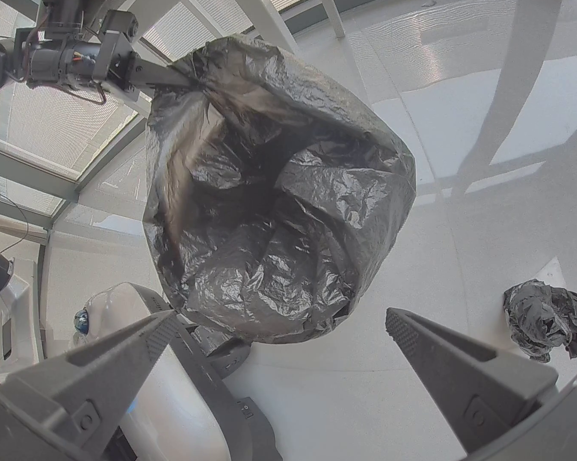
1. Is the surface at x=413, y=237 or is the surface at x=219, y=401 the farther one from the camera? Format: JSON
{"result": "surface at x=413, y=237"}
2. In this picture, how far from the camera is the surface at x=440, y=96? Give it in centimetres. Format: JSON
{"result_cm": 34.0}
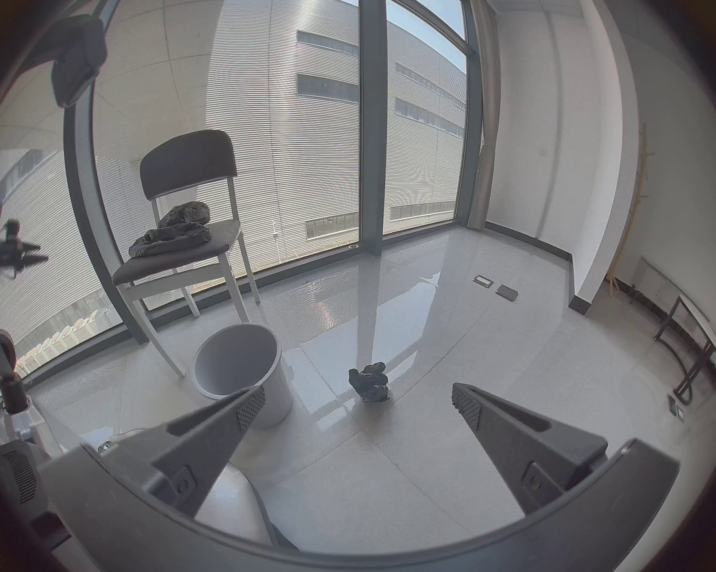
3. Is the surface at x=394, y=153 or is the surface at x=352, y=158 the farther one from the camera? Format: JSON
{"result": "surface at x=394, y=153"}
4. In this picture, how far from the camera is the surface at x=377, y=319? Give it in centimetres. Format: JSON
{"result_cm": 87.6}
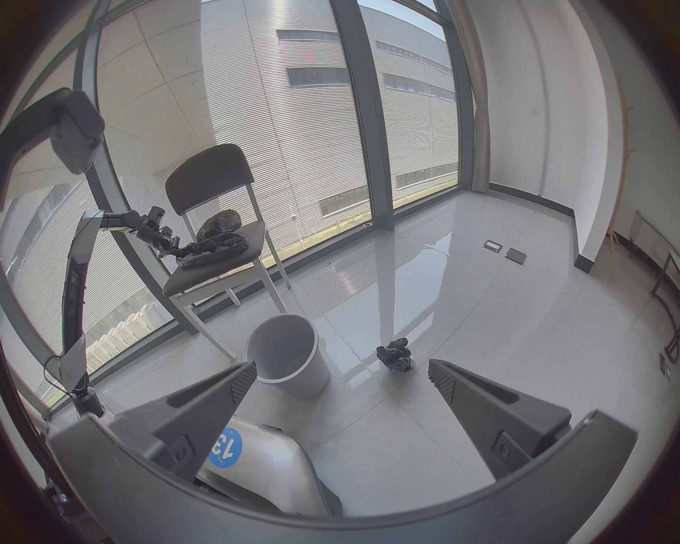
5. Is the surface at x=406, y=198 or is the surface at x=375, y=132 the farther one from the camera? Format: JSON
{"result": "surface at x=406, y=198"}
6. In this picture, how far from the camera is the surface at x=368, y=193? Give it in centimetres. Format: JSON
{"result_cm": 131.3}
